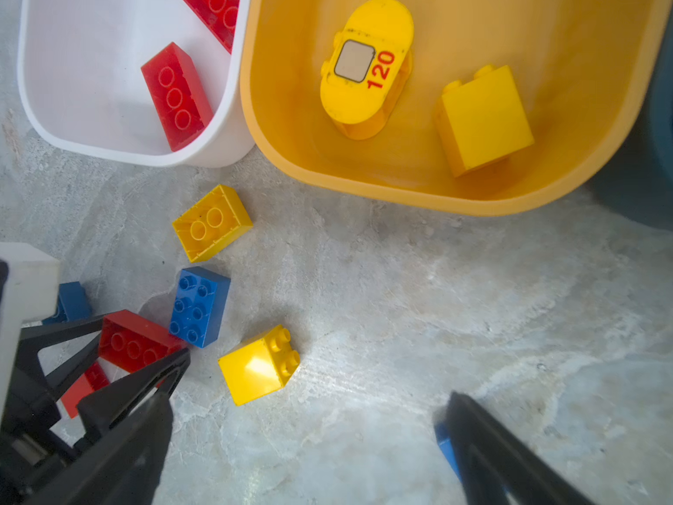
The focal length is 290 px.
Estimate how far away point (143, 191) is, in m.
0.25
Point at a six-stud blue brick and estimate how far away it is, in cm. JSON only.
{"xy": [199, 305], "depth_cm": 21.0}
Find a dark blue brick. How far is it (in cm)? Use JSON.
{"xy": [69, 301], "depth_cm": 25.2}
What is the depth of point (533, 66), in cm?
16.6
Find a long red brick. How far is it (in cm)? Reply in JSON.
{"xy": [134, 340], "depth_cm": 22.2}
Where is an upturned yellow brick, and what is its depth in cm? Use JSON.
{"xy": [212, 223], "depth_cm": 20.6}
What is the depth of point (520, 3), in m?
0.17
